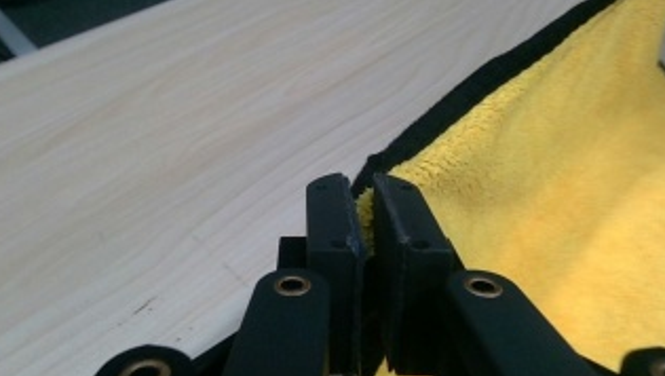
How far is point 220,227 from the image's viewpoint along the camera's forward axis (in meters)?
0.261

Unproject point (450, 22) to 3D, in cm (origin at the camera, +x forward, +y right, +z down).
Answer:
(42.6, 10.9, -15.4)

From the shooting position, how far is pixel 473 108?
0.166 m

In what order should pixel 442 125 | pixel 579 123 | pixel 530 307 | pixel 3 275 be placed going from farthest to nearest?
pixel 579 123
pixel 3 275
pixel 442 125
pixel 530 307

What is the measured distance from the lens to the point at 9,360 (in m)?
0.205

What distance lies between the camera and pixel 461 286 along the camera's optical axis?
0.073m

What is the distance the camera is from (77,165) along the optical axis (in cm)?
28.6

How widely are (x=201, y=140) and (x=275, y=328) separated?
0.858 ft

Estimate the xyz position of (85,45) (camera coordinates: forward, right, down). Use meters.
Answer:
(0.376, -0.208, -0.120)

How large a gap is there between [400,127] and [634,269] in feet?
0.531

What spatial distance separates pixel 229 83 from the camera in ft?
1.148

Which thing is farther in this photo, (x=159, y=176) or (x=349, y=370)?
(x=159, y=176)

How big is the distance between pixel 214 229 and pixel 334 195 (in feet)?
0.568

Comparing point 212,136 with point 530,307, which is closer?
point 530,307

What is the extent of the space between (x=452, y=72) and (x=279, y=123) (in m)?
0.152

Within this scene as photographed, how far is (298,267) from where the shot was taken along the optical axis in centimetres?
8.8

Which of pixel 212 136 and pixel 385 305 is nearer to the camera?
pixel 385 305

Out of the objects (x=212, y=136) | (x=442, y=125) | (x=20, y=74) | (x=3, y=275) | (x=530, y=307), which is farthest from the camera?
(x=20, y=74)

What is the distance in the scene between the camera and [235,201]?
27.3 centimetres

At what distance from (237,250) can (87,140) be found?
0.140 meters

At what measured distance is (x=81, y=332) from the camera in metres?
0.215

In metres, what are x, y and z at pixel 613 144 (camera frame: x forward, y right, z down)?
(0.313, 0.189, -0.029)

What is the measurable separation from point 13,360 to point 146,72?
0.226m
